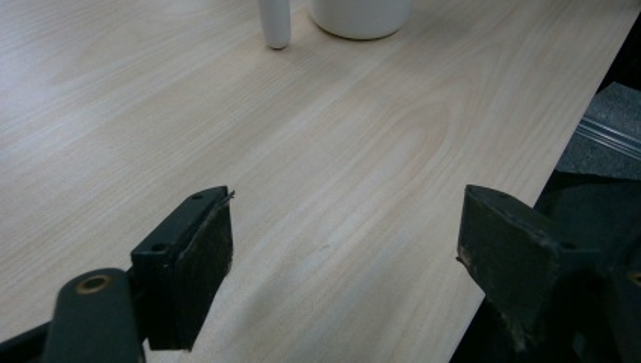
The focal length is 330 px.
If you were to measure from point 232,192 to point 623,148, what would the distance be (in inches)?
48.33

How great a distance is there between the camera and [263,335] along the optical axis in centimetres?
11.5

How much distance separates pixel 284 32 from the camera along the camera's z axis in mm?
201

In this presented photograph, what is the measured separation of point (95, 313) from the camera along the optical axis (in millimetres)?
53

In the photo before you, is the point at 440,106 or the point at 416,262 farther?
the point at 440,106

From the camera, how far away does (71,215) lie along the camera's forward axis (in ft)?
0.460

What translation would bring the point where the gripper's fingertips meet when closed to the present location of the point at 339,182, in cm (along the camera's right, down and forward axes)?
(-0.1, -0.7, 4.0)

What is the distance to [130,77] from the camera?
193 millimetres

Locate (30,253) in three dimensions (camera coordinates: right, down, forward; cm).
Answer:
(-11.6, 2.9, 13.0)

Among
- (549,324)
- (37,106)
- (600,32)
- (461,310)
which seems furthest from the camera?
(600,32)

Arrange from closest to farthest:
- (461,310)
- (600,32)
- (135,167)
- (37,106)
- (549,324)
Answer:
(549,324) < (461,310) < (135,167) < (37,106) < (600,32)

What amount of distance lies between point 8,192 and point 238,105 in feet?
0.365

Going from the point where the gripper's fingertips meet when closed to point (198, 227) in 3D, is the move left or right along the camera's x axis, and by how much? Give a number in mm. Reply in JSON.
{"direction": "left", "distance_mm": 37}

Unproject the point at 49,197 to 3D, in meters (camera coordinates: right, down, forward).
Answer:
(-0.121, 0.007, 0.145)

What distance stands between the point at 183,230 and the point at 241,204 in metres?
0.075

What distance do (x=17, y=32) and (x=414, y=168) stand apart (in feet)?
0.885

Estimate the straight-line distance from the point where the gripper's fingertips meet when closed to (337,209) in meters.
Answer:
0.032

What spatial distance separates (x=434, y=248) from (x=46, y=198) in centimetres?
17.1

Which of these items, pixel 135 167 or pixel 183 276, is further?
pixel 135 167

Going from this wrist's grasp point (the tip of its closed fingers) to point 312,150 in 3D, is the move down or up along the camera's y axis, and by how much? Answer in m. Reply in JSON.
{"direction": "up", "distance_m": 0.023}

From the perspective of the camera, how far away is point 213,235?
81mm

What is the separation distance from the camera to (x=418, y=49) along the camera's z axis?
0.706ft

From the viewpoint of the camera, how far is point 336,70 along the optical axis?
0.200 m

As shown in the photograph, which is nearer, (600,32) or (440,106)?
(440,106)

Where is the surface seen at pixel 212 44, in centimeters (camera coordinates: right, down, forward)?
(-7.1, -9.0, 21.3)

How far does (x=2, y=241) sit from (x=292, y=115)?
0.448 ft

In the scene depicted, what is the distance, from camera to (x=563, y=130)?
0.176 metres
